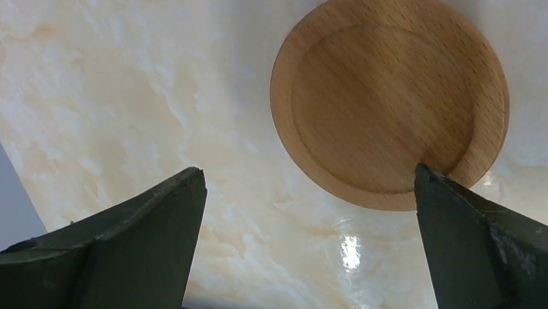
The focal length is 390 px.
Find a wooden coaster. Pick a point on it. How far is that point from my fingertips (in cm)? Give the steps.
Where the fingertips would meet: pixel (308, 176), depth ≈ 14.9 cm
Wooden coaster: pixel (387, 83), depth ≈ 14.3 cm
Ahead = object depth − fingertip depth = 14.3 − 14.9 = -0.6 cm
Right of the fingertips ≈ 2.9 cm
Down from the fingertips ≈ -3.5 cm
Straight-line distance = √(ahead² + right² + down²) = √((-0.6)² + 2.9² + (-3.5)²) = 4.6 cm
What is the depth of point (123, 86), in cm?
20.2
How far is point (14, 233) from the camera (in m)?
0.328
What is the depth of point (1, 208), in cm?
31.9
